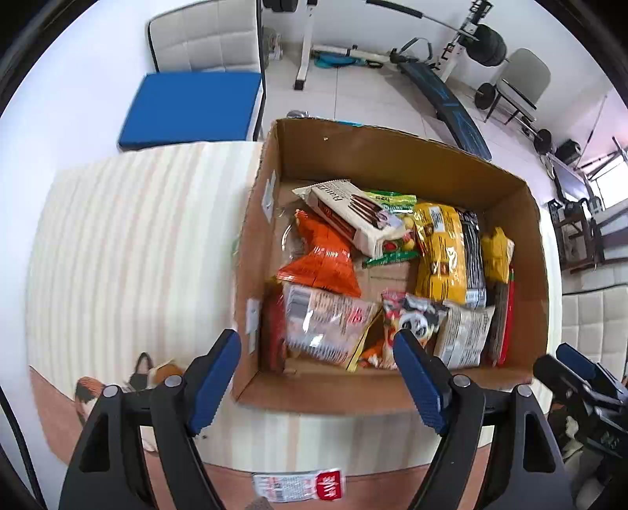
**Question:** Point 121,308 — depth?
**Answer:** 259 mm

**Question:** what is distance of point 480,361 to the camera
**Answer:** 249 mm

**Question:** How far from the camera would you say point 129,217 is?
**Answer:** 287 mm

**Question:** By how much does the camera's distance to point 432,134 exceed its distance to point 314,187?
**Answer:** 975 mm

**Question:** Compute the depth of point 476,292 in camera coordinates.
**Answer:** 250 mm

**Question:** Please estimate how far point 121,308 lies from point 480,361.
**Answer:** 501 mm

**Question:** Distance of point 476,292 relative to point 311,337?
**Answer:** 209 mm

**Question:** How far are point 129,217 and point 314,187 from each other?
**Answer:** 287 mm

